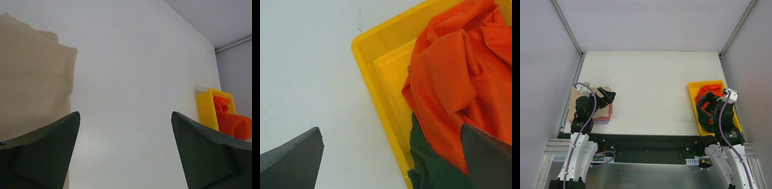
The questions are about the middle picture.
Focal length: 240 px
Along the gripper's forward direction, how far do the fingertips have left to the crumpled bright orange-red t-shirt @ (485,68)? 111 millimeters.
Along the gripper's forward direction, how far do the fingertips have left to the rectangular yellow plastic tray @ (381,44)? 262 millimeters.
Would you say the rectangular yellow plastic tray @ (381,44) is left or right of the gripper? Left.
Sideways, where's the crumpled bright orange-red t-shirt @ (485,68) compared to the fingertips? 100 millimeters right.
